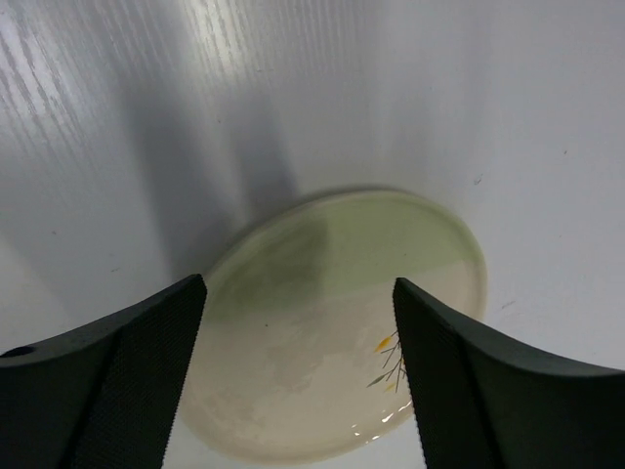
From the lens, point x=119, y=51 is about 148 mm away.
The estimated distance from point x=119, y=51 to point x=359, y=455 is 333 mm.
The extra depth of point x=359, y=455 over point x=90, y=378 is 248 mm.
Point x=607, y=18 appears at a camera distance of 211 mm.
Measured from the camera, point x=365, y=89 is 185 mm away.
The estimated depth of point x=562, y=188 from the camera is 259 mm.
From where the picture was taken, point x=156, y=93 is about 158 mm away.
